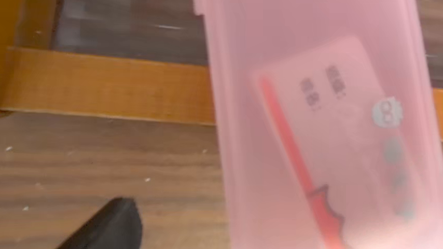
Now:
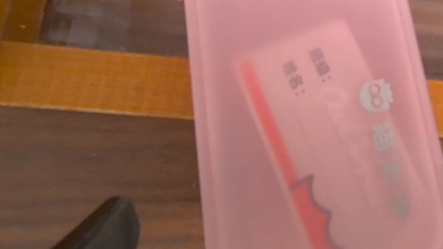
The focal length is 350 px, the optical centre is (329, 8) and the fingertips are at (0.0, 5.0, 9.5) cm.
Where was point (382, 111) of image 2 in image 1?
[392, 127]
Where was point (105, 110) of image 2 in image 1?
[125, 116]
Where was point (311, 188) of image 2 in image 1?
[326, 196]
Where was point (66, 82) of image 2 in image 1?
[86, 89]
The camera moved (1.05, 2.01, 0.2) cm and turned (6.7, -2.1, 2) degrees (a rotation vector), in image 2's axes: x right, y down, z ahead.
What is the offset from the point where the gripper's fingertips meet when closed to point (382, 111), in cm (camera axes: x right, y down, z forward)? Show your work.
In image 1: (392, 127)
Lens distortion: small
With the camera's turn undone = (392, 127) rotated by (-6.7, 2.1, -2) degrees = (414, 173)
Disparity in y = 173 − 111 = 62 px
Pixels from centre = 173 − 8 = 165 px
Depth = (focal length × move down − pixels from centre × move ahead) ÷ disparity = (350 × 2.01 − 165 × 0.2) ÷ 62 = (703.5 − 33) ÷ 62 = 670.5 ÷ 62 = 10.8 cm
Right of the camera ≈ 1.6 cm
Down from the camera ≈ 3.0 cm
Offset = (right, down, depth) − fingertips = (1.6, 3.0, 10.8) − (0.0, 5.0, 9.5) = (1.6, -2.0, 1.3) cm
If I closed now, would that point be between the fingertips? no
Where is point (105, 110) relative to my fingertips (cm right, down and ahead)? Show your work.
In image 1: (125, 116)
Lens distortion: small
With the camera's turn undone = (125, 116) rotated by (-6.7, 2.1, -2) degrees = (138, 167)
Disparity in y = 167 − 110 = 57 px
Pixels from centre = 167 − 8 = 159 px
Depth = (focal length × move down − pixels from centre × move ahead) ÷ disparity = (350 × 2.01 − 159 × 0.2) ÷ 57 = (703.5 − 31.8) ÷ 57 = 671.7 ÷ 57 = 11.8 cm
Right of the camera ≈ -7.6 cm
Down from the camera ≈ 3.2 cm
Offset = (right, down, depth) − fingertips = (-7.6, 3.2, 11.8) − (0.0, 5.0, 9.5) = (-7.6, -1.8, 2.3) cm
If I closed now, would that point be between the fingertips? no
